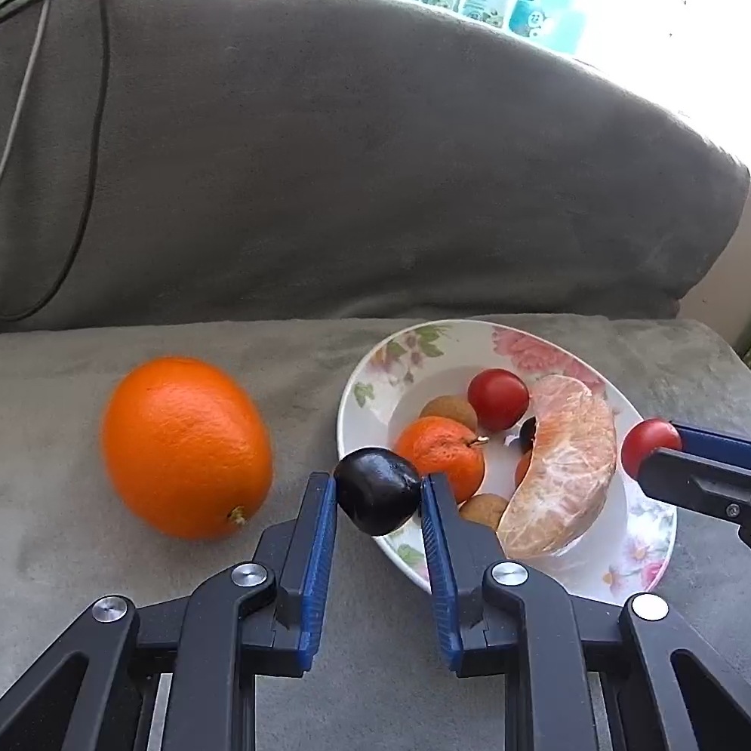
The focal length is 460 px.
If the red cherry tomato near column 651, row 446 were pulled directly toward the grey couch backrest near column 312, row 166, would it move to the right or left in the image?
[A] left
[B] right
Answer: A
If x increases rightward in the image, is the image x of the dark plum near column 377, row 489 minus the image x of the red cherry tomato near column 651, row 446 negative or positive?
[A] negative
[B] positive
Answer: A
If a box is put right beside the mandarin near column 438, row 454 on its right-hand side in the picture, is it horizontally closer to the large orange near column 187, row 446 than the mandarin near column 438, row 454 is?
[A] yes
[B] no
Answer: B
